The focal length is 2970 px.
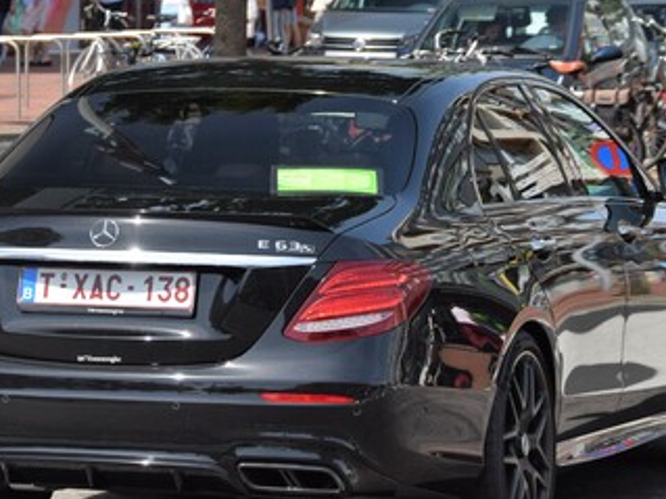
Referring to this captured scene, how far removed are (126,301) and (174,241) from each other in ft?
0.67

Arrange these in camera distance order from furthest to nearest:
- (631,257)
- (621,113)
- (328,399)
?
1. (621,113)
2. (631,257)
3. (328,399)

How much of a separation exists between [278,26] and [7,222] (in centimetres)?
4056

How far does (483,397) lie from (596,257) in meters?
1.23

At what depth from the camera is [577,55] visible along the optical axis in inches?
1088

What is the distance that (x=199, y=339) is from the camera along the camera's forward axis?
7729mm

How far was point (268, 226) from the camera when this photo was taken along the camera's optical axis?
7801mm

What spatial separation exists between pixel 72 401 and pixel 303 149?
43.2 inches

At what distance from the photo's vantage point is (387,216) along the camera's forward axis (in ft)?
26.3

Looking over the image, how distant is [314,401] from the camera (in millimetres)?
7656

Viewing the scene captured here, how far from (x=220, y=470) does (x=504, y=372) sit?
3.20ft

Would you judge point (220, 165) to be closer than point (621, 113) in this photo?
Yes

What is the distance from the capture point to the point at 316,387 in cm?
766

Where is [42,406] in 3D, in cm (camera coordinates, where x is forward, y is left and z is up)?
(779, 76, -41)

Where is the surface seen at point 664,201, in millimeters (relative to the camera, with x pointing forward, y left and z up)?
(10365, -1156, 167)

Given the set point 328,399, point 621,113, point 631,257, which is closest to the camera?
point 328,399

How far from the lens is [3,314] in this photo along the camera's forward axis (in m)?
7.92

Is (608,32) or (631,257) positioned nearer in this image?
(631,257)

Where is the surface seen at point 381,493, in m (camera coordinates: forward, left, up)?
(7.81, -0.13, -0.64)

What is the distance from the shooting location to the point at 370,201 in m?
8.10

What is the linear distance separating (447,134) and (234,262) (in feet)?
3.59

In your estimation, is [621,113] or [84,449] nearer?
[84,449]

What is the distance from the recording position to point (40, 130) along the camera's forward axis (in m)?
8.72
